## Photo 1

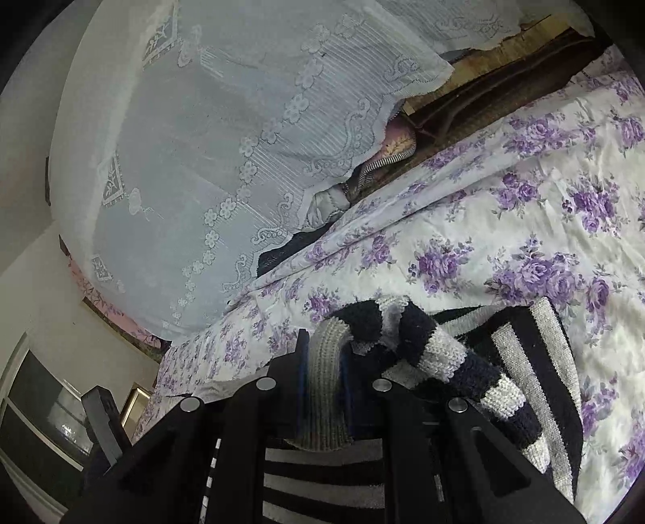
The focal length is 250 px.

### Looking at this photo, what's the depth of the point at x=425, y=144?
348 mm.

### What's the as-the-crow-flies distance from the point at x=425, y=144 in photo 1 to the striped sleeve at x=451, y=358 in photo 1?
383 mm.

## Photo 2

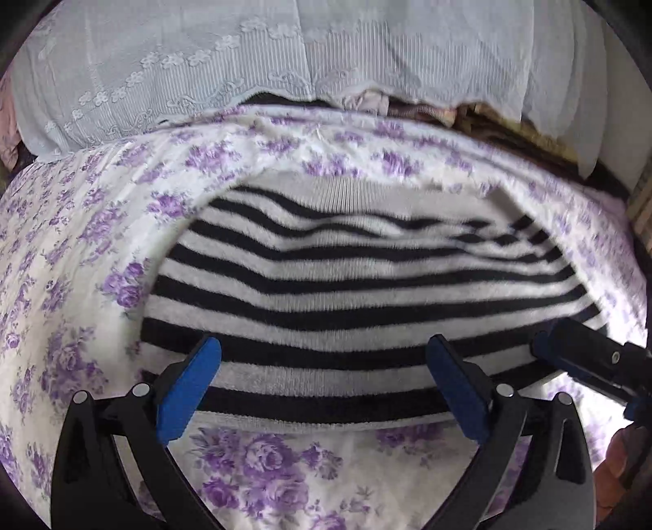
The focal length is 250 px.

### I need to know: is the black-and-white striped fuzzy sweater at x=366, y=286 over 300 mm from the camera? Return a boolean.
False

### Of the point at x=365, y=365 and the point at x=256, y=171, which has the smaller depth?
The point at x=365, y=365.

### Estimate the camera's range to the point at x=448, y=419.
110 mm.

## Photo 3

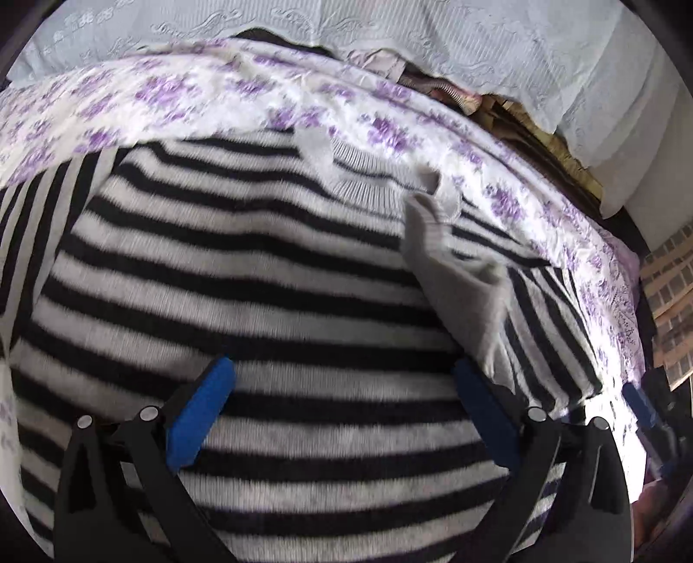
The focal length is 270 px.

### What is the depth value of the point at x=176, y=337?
100 mm.

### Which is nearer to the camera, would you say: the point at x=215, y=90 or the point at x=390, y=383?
The point at x=390, y=383.

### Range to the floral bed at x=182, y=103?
173 mm.

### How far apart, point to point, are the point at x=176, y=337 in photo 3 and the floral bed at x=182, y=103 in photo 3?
222 mm.

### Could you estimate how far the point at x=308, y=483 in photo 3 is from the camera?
87 mm.

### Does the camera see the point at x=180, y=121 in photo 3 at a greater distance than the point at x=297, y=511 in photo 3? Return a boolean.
True

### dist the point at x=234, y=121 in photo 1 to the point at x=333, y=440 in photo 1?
472 mm.

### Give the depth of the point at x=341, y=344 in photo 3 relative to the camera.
126 mm.

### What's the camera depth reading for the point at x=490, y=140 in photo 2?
403 mm.

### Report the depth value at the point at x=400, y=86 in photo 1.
255 mm.

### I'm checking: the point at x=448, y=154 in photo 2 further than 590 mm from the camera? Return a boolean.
False

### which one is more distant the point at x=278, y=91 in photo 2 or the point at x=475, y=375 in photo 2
The point at x=278, y=91 in photo 2.

